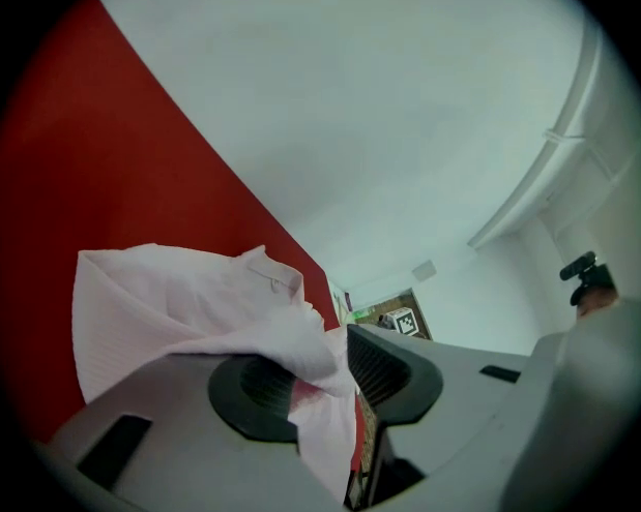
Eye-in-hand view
Operator: Estimate depth: the point at (263, 116). Use a full sentence.
Robot: The image puts the point at (263, 116) at a depth of 19.8 cm.
Operator: The point at (268, 249) and the point at (369, 383): which is further from the camera? Use a full sentence.
Robot: Seen from the camera, of the point at (268, 249) and the point at (369, 383) the further one is the point at (268, 249).
Operator: Estimate how far from the lens the point at (310, 130) is. Use a full sentence.
Robot: The range from the camera to the point at (310, 130) is 23.8 cm.
Operator: distance from camera to the point at (424, 129)? Use a full sentence.
Robot: From the lens, the point at (424, 129) is about 24.9 cm away.
Operator: dist the point at (424, 129) to the point at (263, 116)? Use a full sentence.
Robot: Measured in 3D, the distance from the point at (424, 129) to the point at (263, 116) is 33.5 cm.
Operator: Find the distance between the point at (460, 326) and the camera. Use a full sentence.
Robot: In camera coordinates, the point at (460, 326) has a depth of 112.0 cm.
